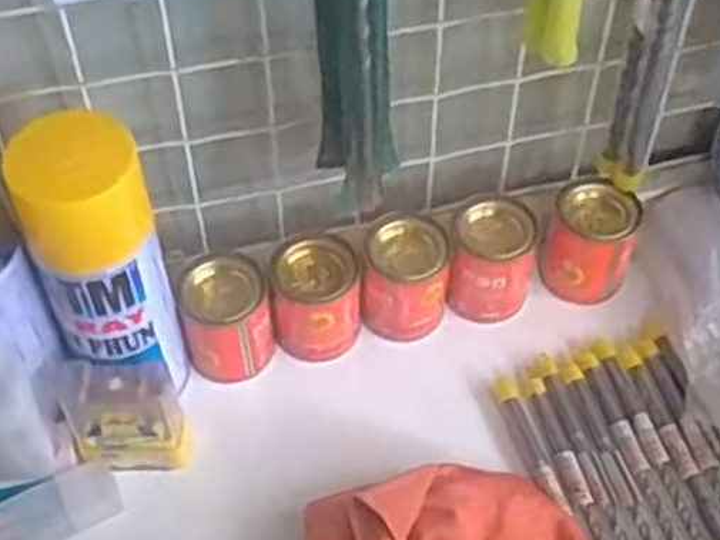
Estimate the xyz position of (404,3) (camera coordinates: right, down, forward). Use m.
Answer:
(0.026, -0.156, 0.579)

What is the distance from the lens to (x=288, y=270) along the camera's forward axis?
2.004ft

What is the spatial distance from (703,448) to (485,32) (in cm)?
28.6

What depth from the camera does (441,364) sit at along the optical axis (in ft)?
2.07

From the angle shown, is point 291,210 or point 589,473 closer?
point 589,473

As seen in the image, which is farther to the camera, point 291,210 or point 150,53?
point 291,210

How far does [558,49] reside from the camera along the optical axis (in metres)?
0.54

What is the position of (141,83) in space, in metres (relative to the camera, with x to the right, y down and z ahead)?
(-0.127, -0.109, 0.573)

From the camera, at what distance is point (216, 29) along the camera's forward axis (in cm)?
56.5

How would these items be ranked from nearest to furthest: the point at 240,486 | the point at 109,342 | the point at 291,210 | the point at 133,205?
the point at 133,205
the point at 109,342
the point at 240,486
the point at 291,210

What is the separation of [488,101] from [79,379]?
0.32 m

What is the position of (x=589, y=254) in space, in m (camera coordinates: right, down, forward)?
(0.148, -0.010, 0.639)

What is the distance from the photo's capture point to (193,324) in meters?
0.60

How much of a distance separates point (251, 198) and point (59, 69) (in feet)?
0.50

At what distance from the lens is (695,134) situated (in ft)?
2.35

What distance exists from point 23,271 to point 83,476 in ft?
0.43

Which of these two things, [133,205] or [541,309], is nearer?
[133,205]

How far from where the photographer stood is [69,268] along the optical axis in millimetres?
487

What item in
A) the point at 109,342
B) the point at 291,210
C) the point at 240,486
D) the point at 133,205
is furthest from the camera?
the point at 291,210

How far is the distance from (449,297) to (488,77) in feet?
0.48

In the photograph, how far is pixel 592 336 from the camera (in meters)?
0.66

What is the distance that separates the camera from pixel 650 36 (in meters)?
0.57

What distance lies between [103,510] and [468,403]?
227 mm
